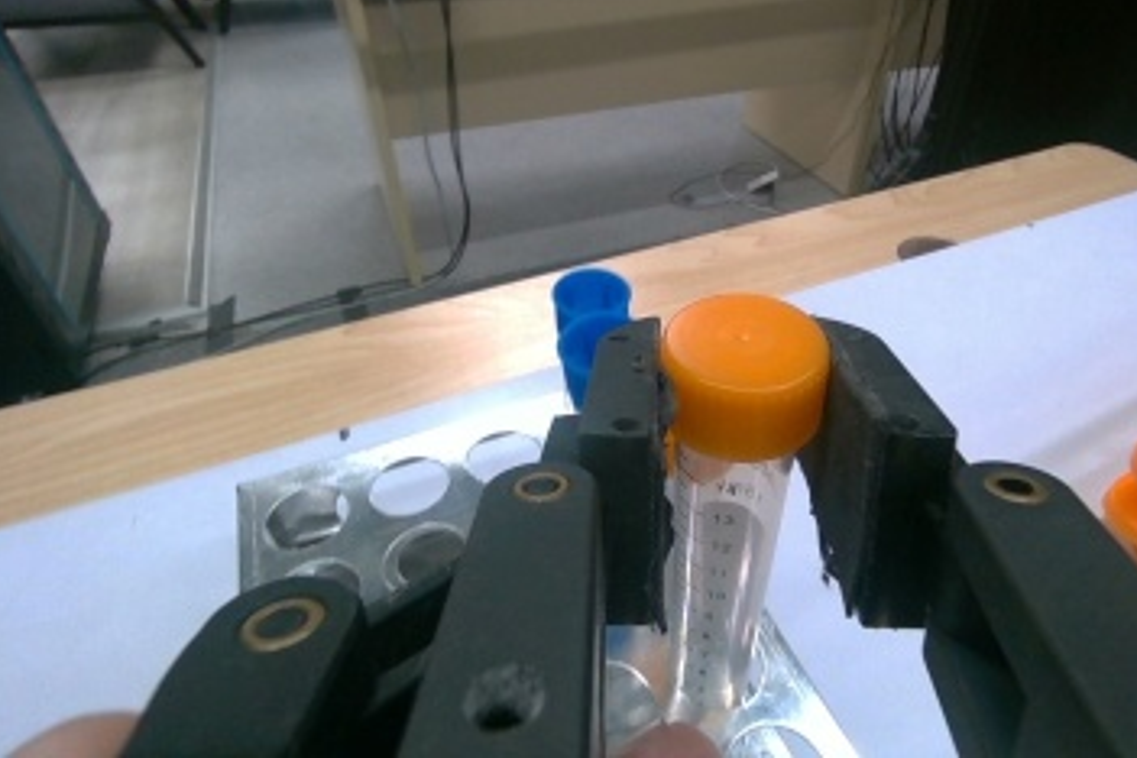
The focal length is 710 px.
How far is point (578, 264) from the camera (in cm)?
164.8
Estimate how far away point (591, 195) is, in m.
1.92
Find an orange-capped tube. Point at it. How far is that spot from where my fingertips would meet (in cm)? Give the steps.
Where the fingertips would meet: pixel (722, 381), depth ≈ 11.2 cm
Orange-capped tube: pixel (743, 344), depth ≈ 9.7 cm
Ahead = object depth − fingertip depth = 9.7 − 11.2 = -1.5 cm
Right of the fingertips ≈ 0.2 cm
Down from the fingertips ≈ -0.5 cm
Straight-line distance = √(ahead² + right² + down²) = √((-1.5)² + 0.2² + (-0.5)²) = 1.6 cm
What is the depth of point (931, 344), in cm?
33.7
